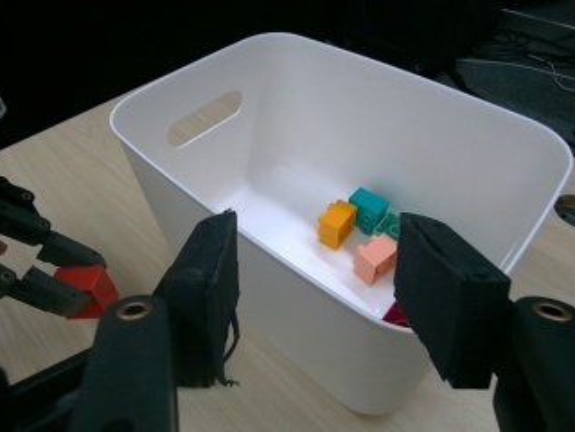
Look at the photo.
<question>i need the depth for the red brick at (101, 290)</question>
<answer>Looks like 9.8 inches.</answer>
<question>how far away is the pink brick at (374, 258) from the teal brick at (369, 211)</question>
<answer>Just about 2.0 inches.</answer>
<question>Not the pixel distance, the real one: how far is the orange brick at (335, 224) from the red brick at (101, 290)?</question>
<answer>About 7.4 inches apart.</answer>
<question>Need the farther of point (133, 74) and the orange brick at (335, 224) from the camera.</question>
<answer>The farther one is point (133, 74).</answer>
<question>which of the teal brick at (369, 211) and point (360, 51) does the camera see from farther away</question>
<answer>Point (360, 51) is further.</answer>
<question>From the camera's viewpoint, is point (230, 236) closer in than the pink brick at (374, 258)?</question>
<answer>yep</answer>
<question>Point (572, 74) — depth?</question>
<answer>Estimated at 70.0 inches.</answer>
